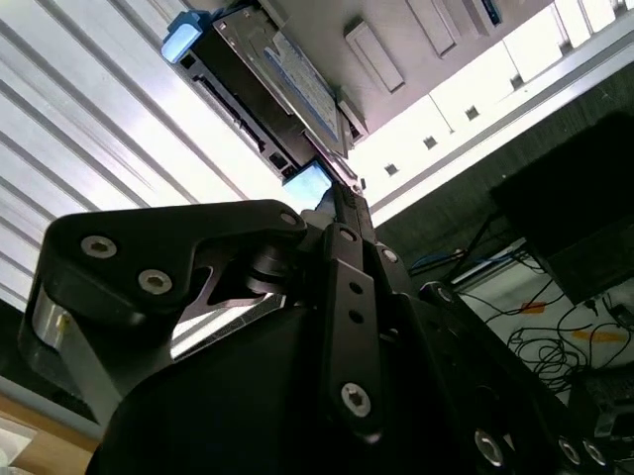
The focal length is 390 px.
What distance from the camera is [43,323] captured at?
7.7 cm

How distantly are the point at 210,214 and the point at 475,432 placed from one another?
0.07 metres

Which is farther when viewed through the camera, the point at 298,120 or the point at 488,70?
the point at 488,70

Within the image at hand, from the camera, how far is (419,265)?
1363 millimetres

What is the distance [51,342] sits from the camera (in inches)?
3.07

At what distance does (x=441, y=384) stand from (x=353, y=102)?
0.872 feet

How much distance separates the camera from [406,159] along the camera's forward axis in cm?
34.3

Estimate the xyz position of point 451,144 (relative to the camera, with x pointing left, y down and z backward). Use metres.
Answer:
(-0.116, -0.078, -0.336)

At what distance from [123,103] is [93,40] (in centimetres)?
4.8

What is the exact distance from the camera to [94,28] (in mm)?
284

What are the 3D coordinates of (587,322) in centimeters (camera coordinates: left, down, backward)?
(-100.5, 32.2, -143.2)

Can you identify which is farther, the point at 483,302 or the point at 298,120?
the point at 483,302

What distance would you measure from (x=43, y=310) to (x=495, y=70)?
12.99 inches

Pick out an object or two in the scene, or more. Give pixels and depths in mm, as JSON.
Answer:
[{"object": "disk", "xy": [266, 80], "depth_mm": 164}]

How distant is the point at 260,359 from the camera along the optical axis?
0.07 metres

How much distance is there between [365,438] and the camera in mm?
61

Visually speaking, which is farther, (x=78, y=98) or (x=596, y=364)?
(x=596, y=364)

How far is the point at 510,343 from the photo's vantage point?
1.48 m
